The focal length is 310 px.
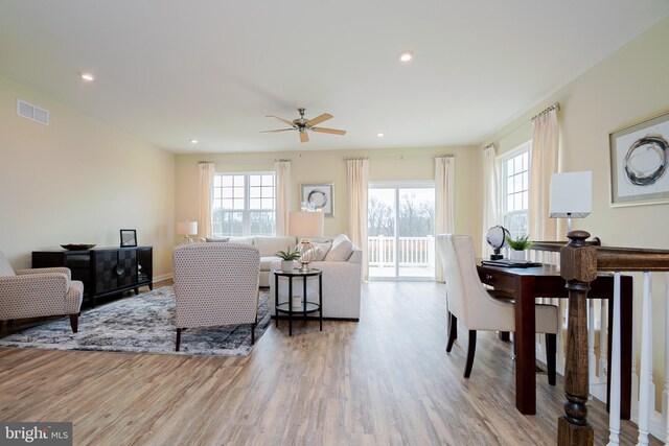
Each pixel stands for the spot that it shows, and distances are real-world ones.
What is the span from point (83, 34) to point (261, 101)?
5.81ft

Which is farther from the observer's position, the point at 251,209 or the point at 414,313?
the point at 251,209

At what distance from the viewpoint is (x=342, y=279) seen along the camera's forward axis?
11.3 ft

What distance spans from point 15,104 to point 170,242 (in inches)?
138

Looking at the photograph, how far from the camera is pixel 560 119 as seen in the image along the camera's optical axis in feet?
11.1

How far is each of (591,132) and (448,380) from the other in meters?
2.69

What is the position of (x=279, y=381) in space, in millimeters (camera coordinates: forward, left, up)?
(2105, 378, -1094)

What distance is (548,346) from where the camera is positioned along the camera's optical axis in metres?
2.15

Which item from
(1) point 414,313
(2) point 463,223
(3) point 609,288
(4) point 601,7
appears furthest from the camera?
(2) point 463,223

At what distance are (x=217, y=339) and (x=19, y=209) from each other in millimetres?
2870

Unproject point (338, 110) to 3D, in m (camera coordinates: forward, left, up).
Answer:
(4.16, -0.05, 1.53)

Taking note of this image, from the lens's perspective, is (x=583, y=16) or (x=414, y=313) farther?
(x=414, y=313)

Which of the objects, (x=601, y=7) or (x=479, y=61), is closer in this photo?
(x=601, y=7)

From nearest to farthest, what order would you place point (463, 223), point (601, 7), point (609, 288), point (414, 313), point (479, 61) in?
point (609, 288), point (601, 7), point (479, 61), point (414, 313), point (463, 223)

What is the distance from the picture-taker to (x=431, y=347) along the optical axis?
2734 millimetres

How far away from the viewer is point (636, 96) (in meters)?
2.45

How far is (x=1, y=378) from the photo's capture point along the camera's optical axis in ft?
6.97

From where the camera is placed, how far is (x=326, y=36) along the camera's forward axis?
255 cm

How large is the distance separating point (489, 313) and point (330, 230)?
14.3ft

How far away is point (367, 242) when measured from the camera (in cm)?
607

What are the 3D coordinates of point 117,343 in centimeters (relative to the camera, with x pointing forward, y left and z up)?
(276, 195, -108)

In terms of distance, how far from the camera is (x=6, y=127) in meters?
3.37

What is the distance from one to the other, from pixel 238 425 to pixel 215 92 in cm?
339
